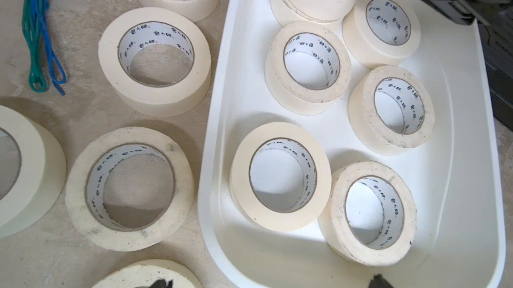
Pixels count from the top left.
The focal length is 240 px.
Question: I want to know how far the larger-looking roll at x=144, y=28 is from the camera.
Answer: That's 28.4 centimeters.

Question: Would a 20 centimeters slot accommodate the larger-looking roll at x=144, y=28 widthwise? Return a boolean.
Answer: true

